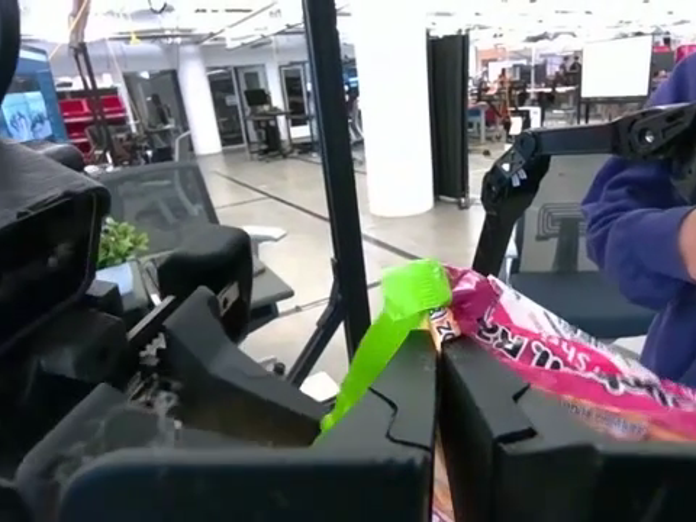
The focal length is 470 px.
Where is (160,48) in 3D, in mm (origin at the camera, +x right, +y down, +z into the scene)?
(-2172, -2471, 5645)

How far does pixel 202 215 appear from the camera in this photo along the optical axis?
6.903 feet

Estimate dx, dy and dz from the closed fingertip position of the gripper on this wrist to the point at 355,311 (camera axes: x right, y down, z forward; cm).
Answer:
(-0.6, 5.7, 62.0)

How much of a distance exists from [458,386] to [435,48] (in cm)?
524.5

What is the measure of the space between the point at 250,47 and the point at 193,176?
14.250 feet

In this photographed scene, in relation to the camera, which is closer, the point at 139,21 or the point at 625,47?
the point at 625,47

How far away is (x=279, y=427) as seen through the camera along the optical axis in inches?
5.94

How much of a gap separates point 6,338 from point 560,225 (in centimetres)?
206.9

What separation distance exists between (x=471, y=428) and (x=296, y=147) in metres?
6.67

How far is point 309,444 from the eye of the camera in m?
0.15

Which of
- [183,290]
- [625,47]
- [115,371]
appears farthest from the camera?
[625,47]

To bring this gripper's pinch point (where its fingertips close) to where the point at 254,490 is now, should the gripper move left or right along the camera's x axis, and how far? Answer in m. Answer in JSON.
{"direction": "left", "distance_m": 0.026}

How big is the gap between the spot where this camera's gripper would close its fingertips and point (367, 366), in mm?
16

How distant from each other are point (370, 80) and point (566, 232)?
321.0cm

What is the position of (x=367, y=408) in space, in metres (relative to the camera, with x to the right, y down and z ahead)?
(0.003, 0.021, 0.068)

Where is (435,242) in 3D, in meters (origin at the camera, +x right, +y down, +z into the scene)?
(0.778, -0.159, 4.100)

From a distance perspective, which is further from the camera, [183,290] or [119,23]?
[119,23]

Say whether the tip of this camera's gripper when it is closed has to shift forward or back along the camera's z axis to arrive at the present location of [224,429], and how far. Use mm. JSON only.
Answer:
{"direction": "forward", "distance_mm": 52}

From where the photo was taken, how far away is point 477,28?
5.33 meters

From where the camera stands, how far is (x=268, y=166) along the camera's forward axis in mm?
6592

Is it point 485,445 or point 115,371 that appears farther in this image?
point 115,371

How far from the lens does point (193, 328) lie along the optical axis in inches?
6.35

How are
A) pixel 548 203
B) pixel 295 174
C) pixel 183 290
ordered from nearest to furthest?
pixel 183 290
pixel 548 203
pixel 295 174

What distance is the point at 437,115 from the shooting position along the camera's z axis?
16.280 ft

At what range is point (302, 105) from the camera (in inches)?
243.91

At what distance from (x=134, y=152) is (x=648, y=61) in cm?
581.9

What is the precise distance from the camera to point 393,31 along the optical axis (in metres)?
4.41
